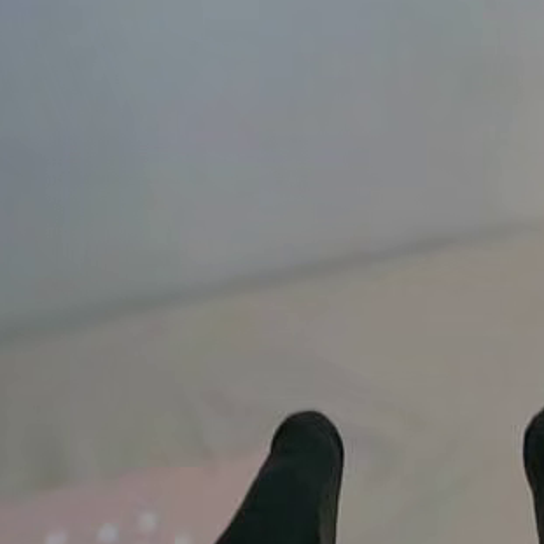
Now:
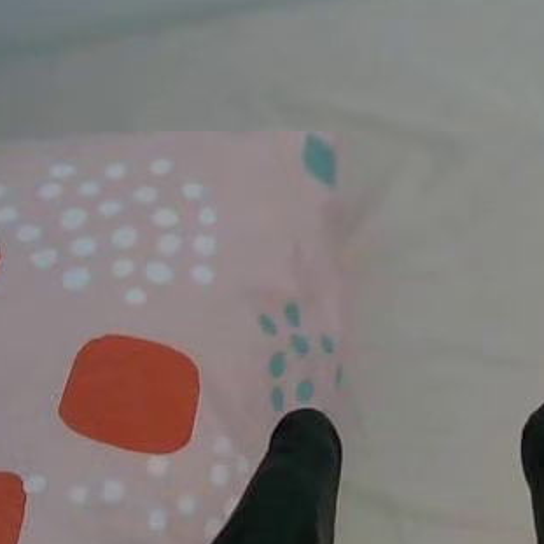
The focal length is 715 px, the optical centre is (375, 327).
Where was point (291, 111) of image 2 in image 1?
[220, 407]
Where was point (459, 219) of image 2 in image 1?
[398, 510]
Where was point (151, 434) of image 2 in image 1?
out of view
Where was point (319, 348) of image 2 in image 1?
out of view
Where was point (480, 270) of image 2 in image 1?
out of view
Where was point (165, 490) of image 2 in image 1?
out of view
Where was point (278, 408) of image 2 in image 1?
out of view
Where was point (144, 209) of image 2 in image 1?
out of view
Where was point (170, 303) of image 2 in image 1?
out of view
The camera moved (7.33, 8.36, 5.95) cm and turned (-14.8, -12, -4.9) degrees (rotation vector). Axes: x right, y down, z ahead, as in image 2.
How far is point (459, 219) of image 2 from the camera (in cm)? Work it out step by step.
Match in image 1: (398, 510)
Lens distortion: small
Without the rotation = (398, 510) rotated by (14.8, 12, 4.9) degrees = (541, 331)
Disparity in y = 331 − 219 = 112 px
Pixels from centre = 331 − 327 = 4 px
Depth = (focal length × move down − pixels from centre × move ahead) / disparity = (715 × 8.36 − 4 × 5.95) / 112 = (5977.4 − 23.8) / 112 = 5953.6 / 112 = 53.2 cm
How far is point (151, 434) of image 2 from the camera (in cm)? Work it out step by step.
Match in image 1: out of view, so can't triangulate
Estimated depth ≈ 29.8 cm
